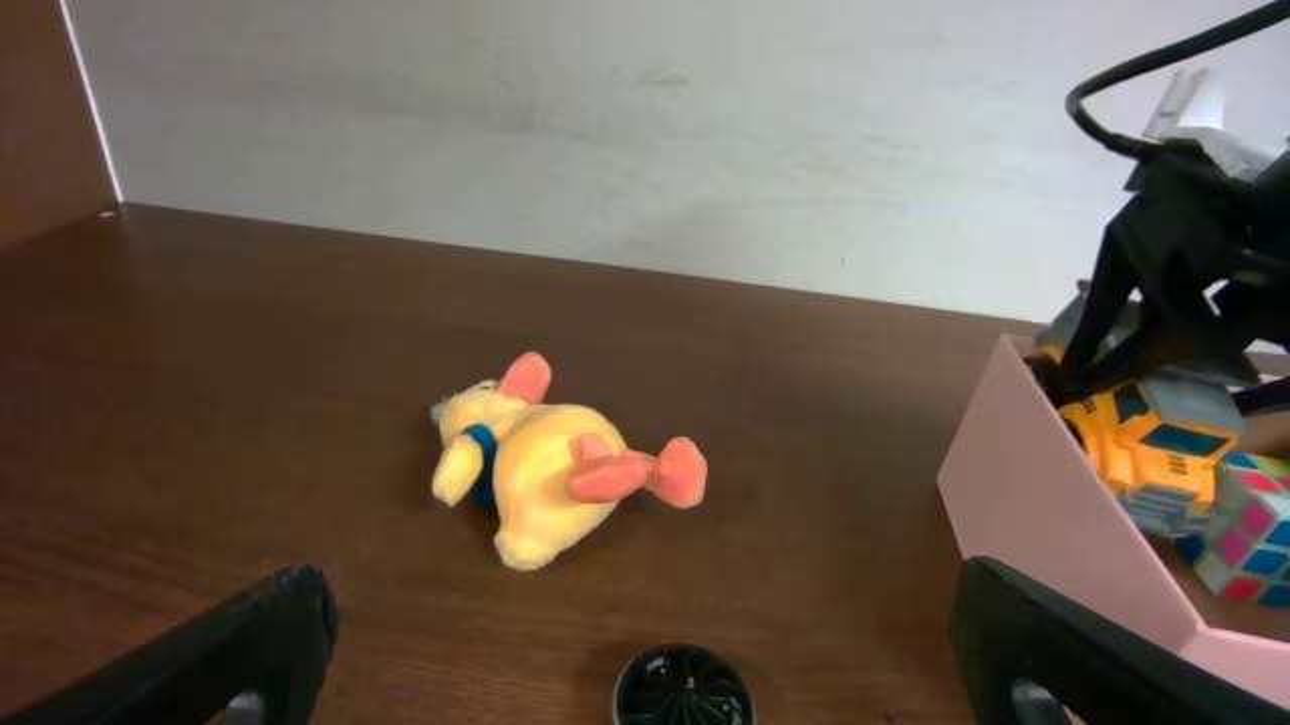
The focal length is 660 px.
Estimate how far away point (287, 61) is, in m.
0.56
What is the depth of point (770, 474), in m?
0.39
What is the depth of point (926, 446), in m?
0.43
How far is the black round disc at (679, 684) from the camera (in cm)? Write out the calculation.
Physical span ≈ 4.8 cm
Edges: (617, 684), (744, 684)
Span in the image = 744 − 617 = 127 px
Depth = focal length × physical span ÷ span in the image = 660 × 4.8 ÷ 127 = 24.9 cm
